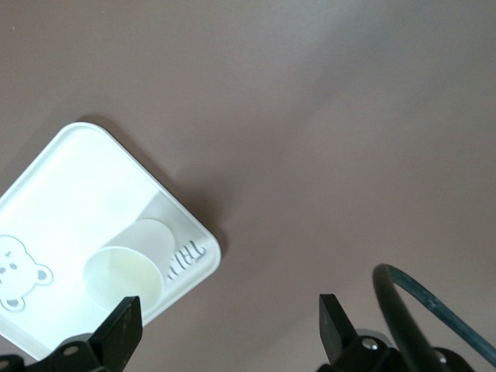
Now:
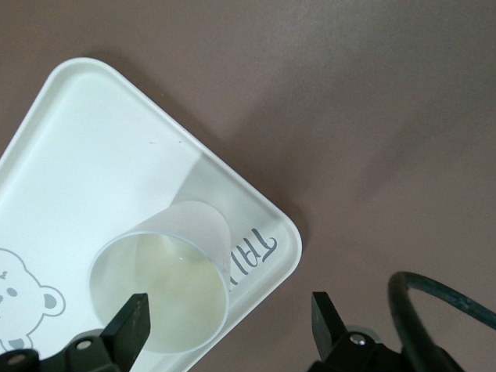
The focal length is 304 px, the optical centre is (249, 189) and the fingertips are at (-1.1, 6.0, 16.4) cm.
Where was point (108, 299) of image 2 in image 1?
[92, 284]
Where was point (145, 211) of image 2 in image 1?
[118, 224]
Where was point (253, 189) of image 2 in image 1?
[192, 218]
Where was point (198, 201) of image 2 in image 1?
[154, 220]
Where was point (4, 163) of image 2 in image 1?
[16, 185]
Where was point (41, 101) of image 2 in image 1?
[49, 148]
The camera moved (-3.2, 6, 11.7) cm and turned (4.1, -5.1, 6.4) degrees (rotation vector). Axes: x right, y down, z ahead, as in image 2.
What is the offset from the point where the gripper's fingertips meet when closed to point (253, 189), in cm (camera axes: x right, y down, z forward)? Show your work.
Match in image 1: (192, 218)
Lens distortion: small
Without the rotation = (192, 218) rotated by (-4.1, 5.1, -6.4) degrees = (224, 244)
Shift in y = 244 - 189 = 55 px
Pixels from centre = 244 - 189 = 55 px
Depth = (focal length × move down - pixels from centre × move ahead) / shift = (304 × 6 - 55 × 11.7) / 55 = (1824 - 643.5) / 55 = 1180.5 / 55 = 21.5 cm
Right of the camera = (x - centre x) × depth / focal length = (253 - 249) × 21.5 / 304 = 0.3 cm
Down from the camera = (y - centre y) × depth / focal length = (189 - 189) × 21.5 / 304 = 0.0 cm
From the fingertips = (right, down, depth) - fingertips = (0.3, 0.0, 21.5) - (-1.1, 6.0, 16.4) = (1.4, -6.0, 5.1) cm
Would the fingertips close on that exact spot? no
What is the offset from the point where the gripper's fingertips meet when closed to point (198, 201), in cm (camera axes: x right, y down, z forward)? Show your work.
Match in image 1: (154, 220)
Lens distortion: small
Without the rotation = (154, 220) rotated by (-4.1, 5.1, -6.4) degrees = (187, 250)
Shift in y = 250 - 201 = 49 px
Pixels from centre = 250 - 189 = 61 px
Depth = (focal length × move down - pixels from centre × move ahead) / shift = (304 × 6 - 61 × 11.7) / 49 = (1824 - 713.7) / 49 = 1110.3 / 49 = 22.7 cm
Right of the camera = (x - centre x) × depth / focal length = (198 - 249) × 22.7 / 304 = -3.8 cm
Down from the camera = (y - centre y) × depth / focal length = (201 - 189) × 22.7 / 304 = 0.9 cm
From the fingertips = (right, down, depth) - fingertips = (-3.8, 0.9, 22.7) - (-1.1, 6.0, 16.4) = (-2.7, -5.1, 6.3) cm
Would the fingertips close on that exact spot? no
